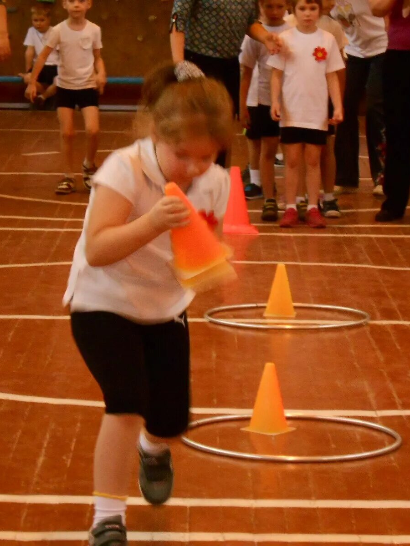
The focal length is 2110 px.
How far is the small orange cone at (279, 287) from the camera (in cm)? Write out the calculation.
Edge pixels: (283, 263), (268, 318)
Real size ≈ 30.6 cm
Size in the image = √((283 - 268)² + (318 - 263)²) = 57 px
Distance from the camera = focal length × real size / size in the image = 2110 × 30.6 / 57 = 1132.7 cm
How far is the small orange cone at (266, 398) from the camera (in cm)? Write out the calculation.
Edge pixels: (273, 363), (250, 432)
Real size ≈ 28.7 cm
Size in the image = √((273 - 250)² + (432 - 363)²) = 73 px
Distance from the camera = focal length × real size / size in the image = 2110 × 28.7 / 73 = 829.5 cm
